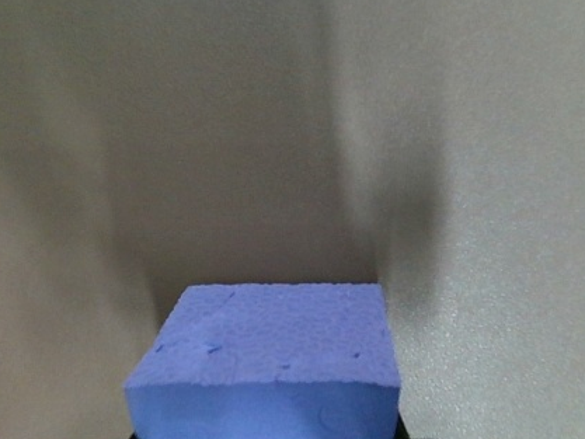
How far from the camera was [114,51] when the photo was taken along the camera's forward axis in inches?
6.41

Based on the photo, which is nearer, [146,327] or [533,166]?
[533,166]

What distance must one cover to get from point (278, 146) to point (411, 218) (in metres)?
0.05

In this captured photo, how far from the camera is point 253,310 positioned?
152mm

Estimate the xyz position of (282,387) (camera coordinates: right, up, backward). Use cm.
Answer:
(-0.2, -3.6, -11.6)

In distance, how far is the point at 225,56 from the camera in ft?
0.53

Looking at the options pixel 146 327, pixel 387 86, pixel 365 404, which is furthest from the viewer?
pixel 146 327

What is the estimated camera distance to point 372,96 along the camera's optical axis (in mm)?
159

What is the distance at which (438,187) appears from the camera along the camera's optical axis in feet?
0.54

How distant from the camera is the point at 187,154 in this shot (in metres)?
0.17

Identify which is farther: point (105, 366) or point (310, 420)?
point (105, 366)

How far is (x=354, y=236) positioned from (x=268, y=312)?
3.8 cm

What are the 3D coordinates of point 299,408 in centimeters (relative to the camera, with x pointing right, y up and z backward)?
(0.2, -4.1, -11.7)

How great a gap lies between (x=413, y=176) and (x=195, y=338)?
7.9cm

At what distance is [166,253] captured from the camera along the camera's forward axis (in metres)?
0.18

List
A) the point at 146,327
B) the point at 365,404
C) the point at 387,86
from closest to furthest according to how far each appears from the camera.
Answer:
the point at 365,404, the point at 387,86, the point at 146,327

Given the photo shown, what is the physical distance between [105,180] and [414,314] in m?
0.11

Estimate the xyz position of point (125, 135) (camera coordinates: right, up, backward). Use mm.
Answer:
(-51, 26, -168)

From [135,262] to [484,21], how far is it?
0.13 meters

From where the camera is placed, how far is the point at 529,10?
149 mm

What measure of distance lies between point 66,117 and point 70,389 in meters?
0.09

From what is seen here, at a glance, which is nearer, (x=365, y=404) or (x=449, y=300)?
(x=365, y=404)

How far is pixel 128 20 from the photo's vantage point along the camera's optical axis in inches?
6.31
